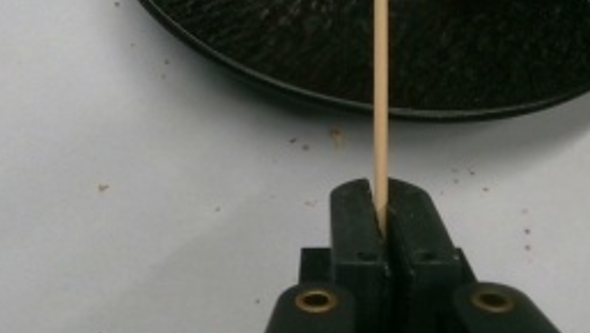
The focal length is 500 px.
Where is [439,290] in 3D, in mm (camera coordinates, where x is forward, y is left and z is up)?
(72, -22, -18)

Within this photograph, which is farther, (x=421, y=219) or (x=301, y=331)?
(x=421, y=219)

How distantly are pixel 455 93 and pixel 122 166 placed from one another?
0.101m

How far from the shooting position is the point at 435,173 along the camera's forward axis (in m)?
0.154

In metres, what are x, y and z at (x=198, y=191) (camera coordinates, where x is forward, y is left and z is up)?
(0.148, 0.028, -0.008)

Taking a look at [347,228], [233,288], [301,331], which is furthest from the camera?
[233,288]

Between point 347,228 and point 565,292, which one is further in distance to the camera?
point 565,292

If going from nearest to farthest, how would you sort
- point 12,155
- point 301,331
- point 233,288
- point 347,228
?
1. point 301,331
2. point 347,228
3. point 233,288
4. point 12,155

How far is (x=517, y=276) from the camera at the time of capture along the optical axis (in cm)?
13.6

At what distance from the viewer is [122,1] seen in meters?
0.190

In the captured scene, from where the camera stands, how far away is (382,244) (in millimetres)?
81

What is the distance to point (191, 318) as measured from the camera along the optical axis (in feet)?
0.421

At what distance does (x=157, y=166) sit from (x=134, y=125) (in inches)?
0.70

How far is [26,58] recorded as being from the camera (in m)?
0.173

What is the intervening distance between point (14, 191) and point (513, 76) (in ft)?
0.496

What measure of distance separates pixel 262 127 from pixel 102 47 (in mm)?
65

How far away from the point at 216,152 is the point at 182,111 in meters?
0.020

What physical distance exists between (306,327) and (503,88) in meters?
0.111

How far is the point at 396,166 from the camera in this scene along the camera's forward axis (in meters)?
0.155

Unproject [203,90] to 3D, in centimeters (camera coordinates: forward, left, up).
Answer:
(16.8, 3.0, 2.5)

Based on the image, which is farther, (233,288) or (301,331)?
(233,288)

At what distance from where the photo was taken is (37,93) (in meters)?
0.166

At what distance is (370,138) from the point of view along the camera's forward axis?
16.0 centimetres
